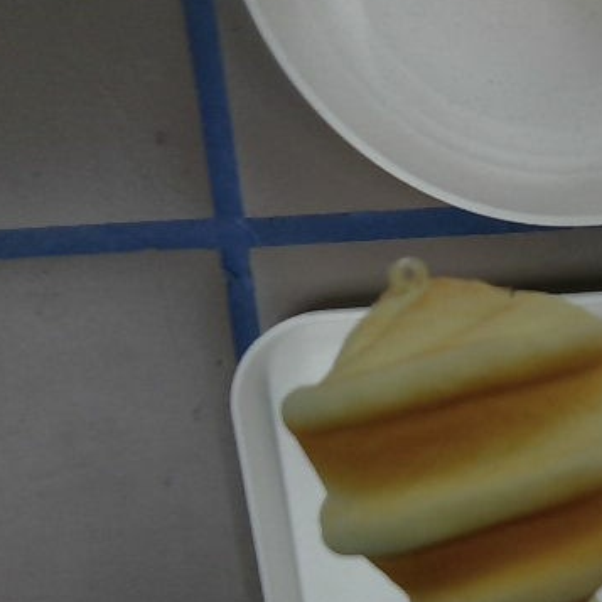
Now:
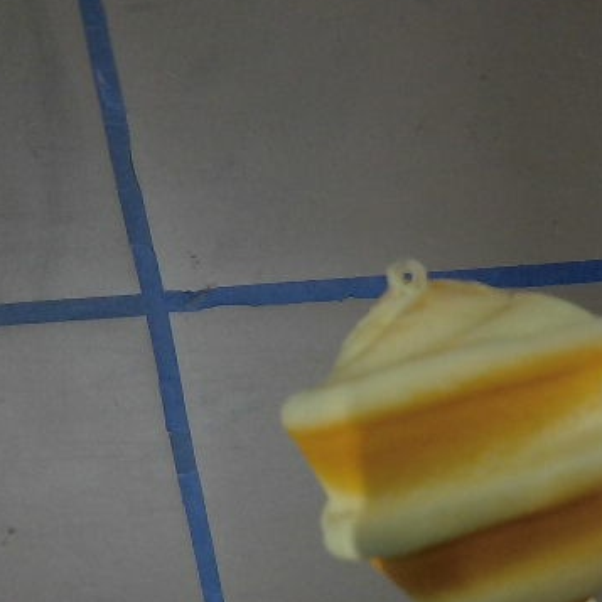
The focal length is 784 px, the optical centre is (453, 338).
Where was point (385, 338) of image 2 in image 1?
moved
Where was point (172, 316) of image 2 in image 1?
out of view
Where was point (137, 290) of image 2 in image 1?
out of view
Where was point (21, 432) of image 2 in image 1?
out of view
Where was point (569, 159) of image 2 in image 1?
[49, 97]
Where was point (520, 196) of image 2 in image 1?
out of view
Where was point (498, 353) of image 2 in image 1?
moved
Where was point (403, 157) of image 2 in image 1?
out of view
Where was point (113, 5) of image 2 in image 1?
out of view
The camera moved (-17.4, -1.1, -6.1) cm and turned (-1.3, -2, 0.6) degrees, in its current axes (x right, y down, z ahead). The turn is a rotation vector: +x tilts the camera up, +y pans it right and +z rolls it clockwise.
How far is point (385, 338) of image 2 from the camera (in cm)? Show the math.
In image 1: it moved, so can't triangulate
Depth by eye ≈ 12.4 cm
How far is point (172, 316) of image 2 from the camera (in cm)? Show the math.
In image 1: out of view, so can't triangulate
Depth by eye ≈ 34.8 cm
